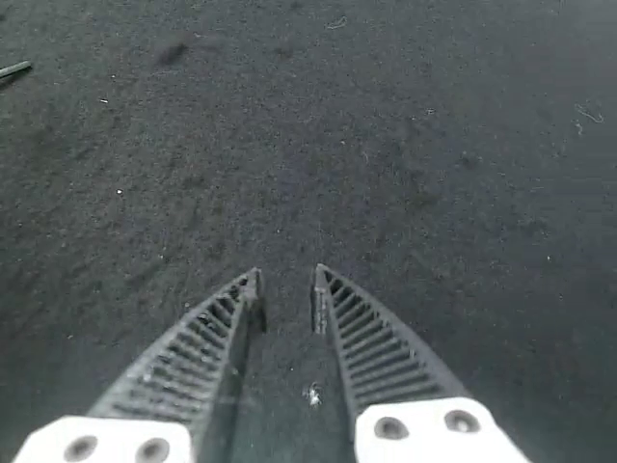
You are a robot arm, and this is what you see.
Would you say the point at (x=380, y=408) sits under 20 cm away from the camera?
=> Yes
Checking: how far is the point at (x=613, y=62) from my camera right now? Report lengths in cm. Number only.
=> 28.8
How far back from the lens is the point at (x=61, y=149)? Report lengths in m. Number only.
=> 0.238
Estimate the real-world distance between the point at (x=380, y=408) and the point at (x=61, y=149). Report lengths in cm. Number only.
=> 22.7
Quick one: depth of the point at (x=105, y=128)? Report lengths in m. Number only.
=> 0.246
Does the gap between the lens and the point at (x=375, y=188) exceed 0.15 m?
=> Yes
